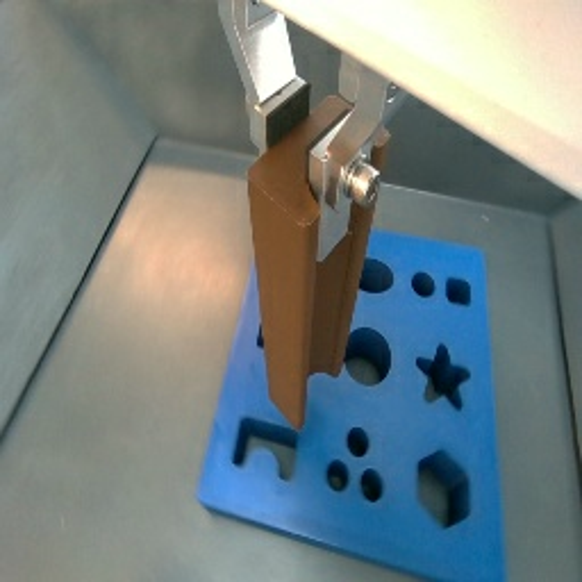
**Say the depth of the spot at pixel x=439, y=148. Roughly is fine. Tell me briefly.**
Looks like 42 centimeters.

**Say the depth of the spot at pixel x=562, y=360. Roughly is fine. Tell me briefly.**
Looks like 36 centimeters.

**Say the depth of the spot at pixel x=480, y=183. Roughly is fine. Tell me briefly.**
Looks like 43 centimeters.

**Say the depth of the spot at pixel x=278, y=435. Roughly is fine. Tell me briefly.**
Looks like 31 centimeters.

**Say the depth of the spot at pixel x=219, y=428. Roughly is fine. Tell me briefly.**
Looks like 30 centimeters.

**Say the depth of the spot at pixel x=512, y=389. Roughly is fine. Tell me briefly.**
Looks like 35 centimeters.

